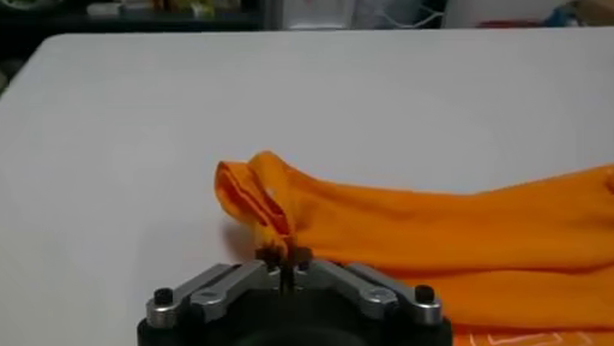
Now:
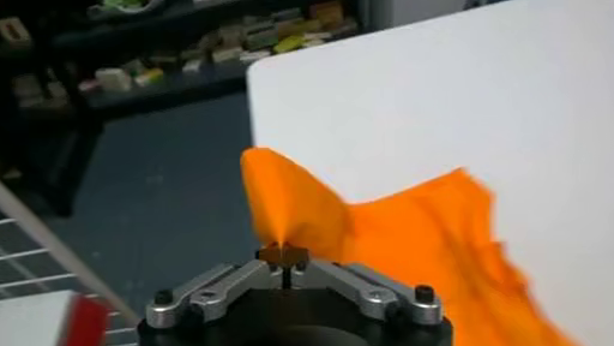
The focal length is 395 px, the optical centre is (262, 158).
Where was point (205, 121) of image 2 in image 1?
hidden
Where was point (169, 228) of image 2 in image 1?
out of view
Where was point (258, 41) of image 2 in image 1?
hidden
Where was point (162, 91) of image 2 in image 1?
hidden
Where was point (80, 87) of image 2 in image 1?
out of view
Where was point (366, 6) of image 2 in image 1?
hidden
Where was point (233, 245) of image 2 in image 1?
hidden
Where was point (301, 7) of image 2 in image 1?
hidden
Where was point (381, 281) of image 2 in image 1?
on the gripper
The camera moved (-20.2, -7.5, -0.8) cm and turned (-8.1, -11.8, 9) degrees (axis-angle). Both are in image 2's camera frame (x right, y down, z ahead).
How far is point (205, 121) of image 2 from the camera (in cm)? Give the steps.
Match in image 1: hidden, so can't triangulate
Depth ≈ 185.8 cm
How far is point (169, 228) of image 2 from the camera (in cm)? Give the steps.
Match in image 1: out of view, so can't triangulate
Depth ≈ 147.5 cm
